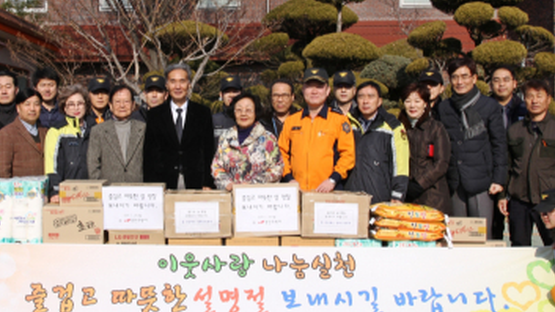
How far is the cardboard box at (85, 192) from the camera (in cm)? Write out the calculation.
Edges: (58, 192), (102, 191)
Physical size ≈ 32.4 cm
Size in the image = √((102 - 58)² + (192 - 191)²) = 44 px
Focal length ≈ 660 px
Depth = focal length × physical size / size in the image = 660 × 32.4 / 44 = 486.0 cm
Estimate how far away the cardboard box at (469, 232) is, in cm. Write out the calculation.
Edges: (447, 229), (486, 229)
Physical size ≈ 29.7 cm
Size in the image = 486 - 447 = 39 px
Depth = focal length × physical size / size in the image = 660 × 29.7 / 39 = 502.6 cm
